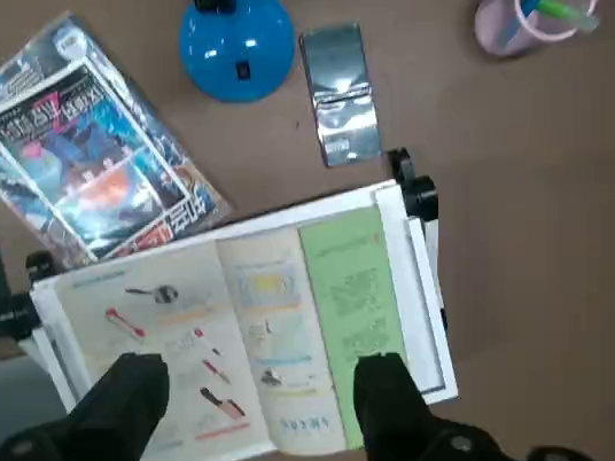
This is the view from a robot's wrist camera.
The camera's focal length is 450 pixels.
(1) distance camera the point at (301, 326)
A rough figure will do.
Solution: about 44 cm
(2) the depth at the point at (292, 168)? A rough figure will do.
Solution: about 57 cm
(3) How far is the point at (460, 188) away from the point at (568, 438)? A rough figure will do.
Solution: about 43 cm
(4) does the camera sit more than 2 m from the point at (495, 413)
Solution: nope
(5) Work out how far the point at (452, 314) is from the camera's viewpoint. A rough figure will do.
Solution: about 63 cm
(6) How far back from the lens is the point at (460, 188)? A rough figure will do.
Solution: about 60 cm
